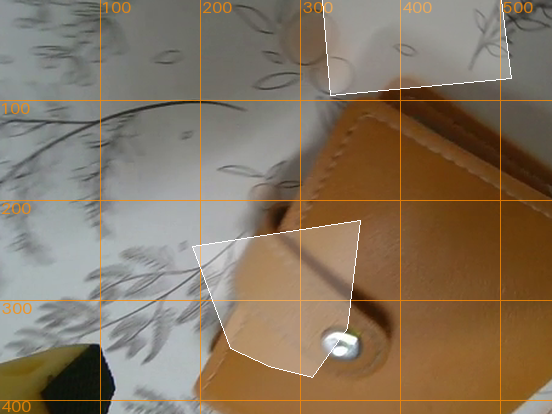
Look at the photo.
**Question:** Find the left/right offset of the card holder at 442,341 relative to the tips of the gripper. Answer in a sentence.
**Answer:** The horizontal offset in the image from the tool tip to the card holder at 442,341 is 24mm to the right.

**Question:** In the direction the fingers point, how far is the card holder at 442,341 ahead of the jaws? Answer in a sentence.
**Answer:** The forward offset of the card holder at 442,341 from the gripper's fingertips along the gripper's axis is 15mm.

